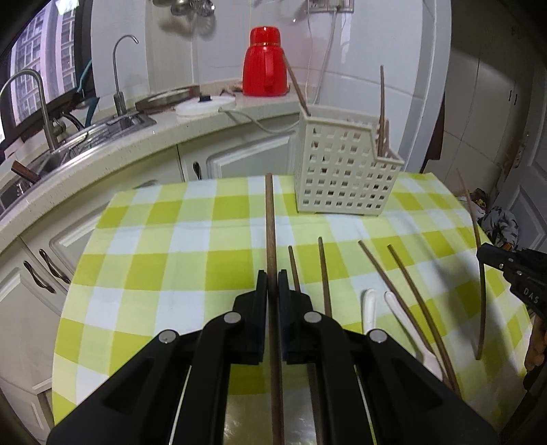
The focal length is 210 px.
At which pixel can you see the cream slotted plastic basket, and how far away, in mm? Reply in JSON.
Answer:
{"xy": [342, 175], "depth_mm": 265}

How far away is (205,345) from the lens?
0.062 m

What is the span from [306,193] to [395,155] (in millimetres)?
148

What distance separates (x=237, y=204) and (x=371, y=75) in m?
0.495

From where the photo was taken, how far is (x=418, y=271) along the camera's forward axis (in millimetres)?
242

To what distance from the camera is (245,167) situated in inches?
22.94

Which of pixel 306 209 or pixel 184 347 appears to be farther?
pixel 306 209

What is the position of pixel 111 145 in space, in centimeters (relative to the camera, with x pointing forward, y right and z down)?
(31.1, -32.7, -16.2)

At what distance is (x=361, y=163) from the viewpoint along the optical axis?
0.831 feet

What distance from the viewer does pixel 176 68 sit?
582mm

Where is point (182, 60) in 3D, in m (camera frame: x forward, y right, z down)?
(0.570, -0.349, -0.635)

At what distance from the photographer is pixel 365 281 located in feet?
0.767

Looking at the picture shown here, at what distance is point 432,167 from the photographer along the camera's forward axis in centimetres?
171.9

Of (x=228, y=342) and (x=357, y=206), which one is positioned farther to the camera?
(x=357, y=206)

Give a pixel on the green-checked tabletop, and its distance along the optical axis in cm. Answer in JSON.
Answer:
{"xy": [171, 240], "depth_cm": 27.2}

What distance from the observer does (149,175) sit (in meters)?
0.398

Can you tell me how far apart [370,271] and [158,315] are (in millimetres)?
259

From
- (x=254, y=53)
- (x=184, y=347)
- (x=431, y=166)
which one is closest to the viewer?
(x=184, y=347)

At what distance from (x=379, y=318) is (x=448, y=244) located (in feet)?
0.727
